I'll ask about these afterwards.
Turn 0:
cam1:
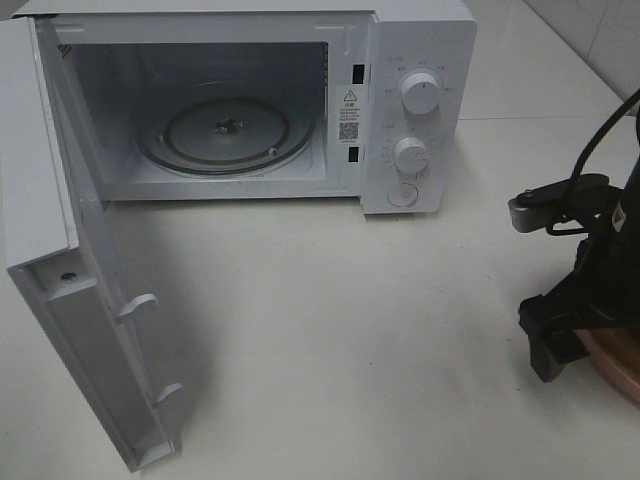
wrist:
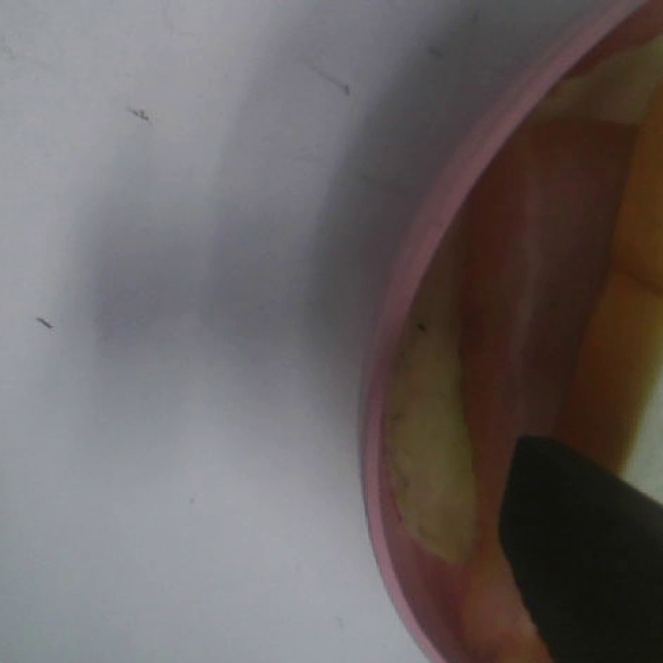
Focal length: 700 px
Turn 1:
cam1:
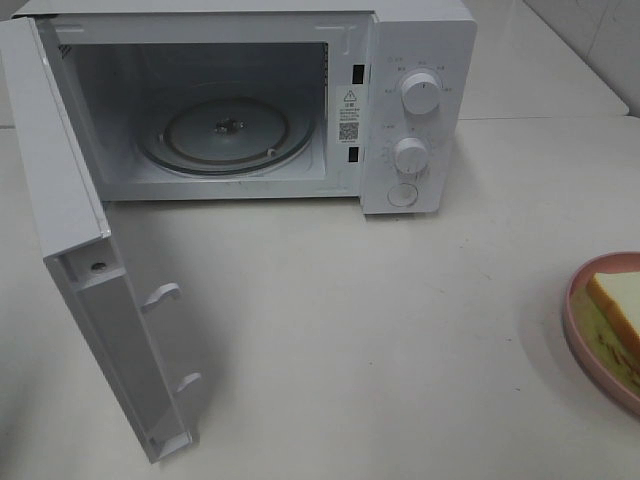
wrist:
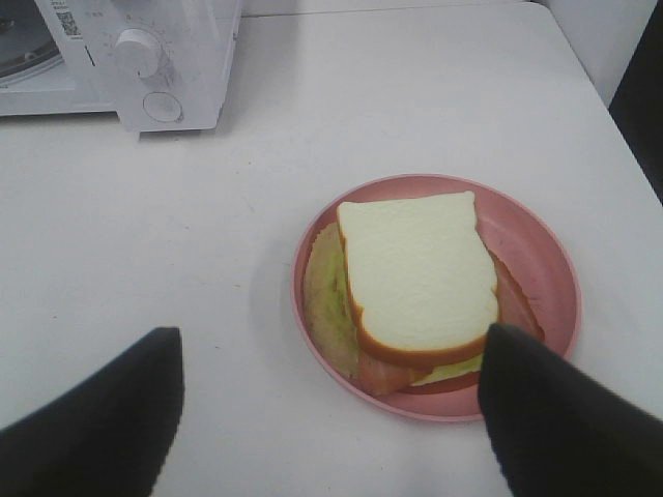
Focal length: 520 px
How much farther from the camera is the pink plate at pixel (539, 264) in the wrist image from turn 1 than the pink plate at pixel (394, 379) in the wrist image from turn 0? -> 24.5 centimetres.
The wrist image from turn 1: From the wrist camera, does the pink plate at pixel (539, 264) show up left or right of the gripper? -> Right.
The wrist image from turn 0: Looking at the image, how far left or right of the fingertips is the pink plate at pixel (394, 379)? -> Right by 3.5 centimetres.
